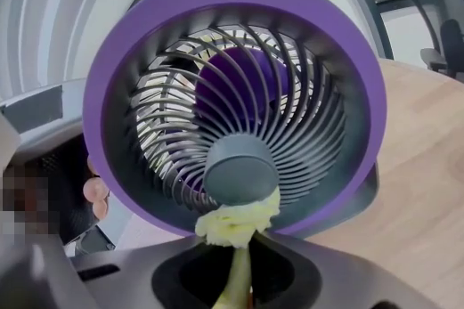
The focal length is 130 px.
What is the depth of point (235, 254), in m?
0.073
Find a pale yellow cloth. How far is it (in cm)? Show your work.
Location: (232, 225)
Opposite edges: (235, 206), (248, 243)
Span in the image = sqrt((248 - 235)**2 + (243 - 206)**2) = 39 px
Actual span ~ 2.5 cm
Depth = focal length * actual span / span in the image = 130 * 2.5 / 39 = 8.3 cm
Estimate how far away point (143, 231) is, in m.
0.396
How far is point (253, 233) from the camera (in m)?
0.079
